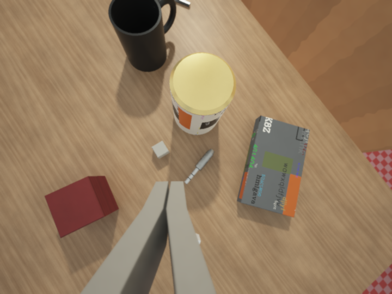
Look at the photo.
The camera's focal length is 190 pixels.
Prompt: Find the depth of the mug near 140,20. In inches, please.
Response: 11 in

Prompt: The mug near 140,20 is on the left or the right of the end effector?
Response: left

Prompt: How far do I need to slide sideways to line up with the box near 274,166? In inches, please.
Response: right 5 in

